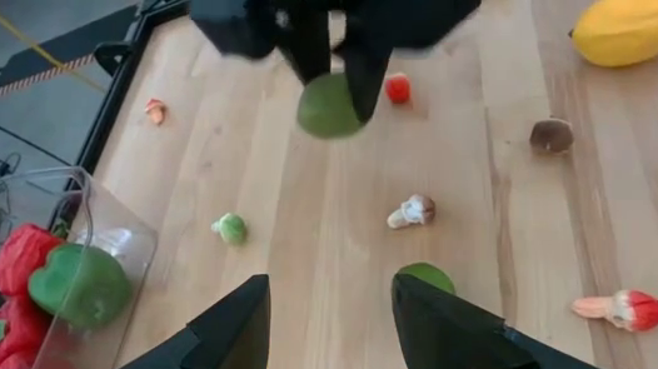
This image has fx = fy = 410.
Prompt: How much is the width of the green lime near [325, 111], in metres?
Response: Probably around 0.042 metres.

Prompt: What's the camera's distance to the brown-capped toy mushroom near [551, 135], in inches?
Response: Close to 11.5 inches.

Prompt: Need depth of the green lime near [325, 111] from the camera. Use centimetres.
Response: Estimated at 29.6 centimetres.

